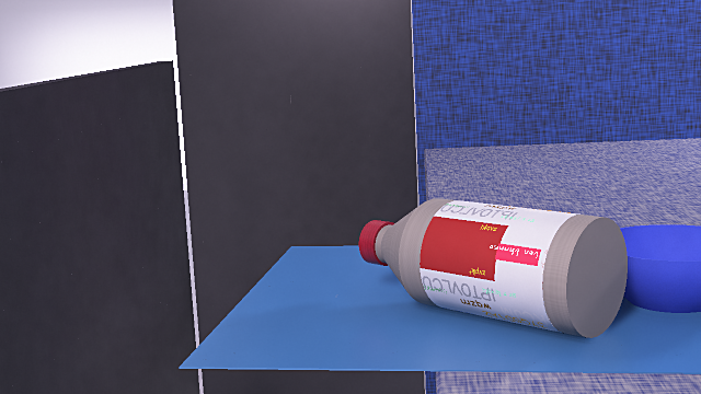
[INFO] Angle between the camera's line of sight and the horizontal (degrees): 10
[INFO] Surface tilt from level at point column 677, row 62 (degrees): 90
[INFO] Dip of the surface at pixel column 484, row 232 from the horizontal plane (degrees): 46
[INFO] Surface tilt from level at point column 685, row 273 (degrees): 76
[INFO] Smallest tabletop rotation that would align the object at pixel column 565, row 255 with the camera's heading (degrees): 46
